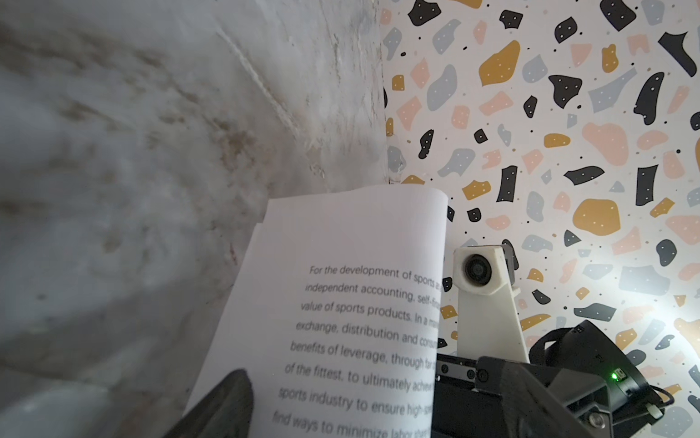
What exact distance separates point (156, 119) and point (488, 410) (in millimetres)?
222

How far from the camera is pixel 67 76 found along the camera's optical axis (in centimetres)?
8.0

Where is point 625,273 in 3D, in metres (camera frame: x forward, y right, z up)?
(0.431, 0.421, -0.078)

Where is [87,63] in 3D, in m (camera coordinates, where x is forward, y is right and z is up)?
(0.084, -0.066, 0.037)

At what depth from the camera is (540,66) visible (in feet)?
1.280

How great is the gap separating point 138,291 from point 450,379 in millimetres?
198

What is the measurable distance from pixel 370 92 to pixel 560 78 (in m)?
0.274

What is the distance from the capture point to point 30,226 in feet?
0.242

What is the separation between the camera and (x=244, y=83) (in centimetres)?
13.9

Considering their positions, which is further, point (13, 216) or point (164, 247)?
point (164, 247)

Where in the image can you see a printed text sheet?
(362, 304)

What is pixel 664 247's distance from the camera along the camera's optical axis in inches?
16.05

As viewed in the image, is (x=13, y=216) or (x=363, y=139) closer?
(x=13, y=216)

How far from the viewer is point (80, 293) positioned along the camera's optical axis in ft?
0.271

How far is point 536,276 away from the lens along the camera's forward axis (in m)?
0.468

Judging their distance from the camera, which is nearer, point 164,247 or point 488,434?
point 164,247

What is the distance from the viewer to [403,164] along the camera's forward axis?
18.81 inches

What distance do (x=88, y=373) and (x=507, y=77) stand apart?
48.4 cm
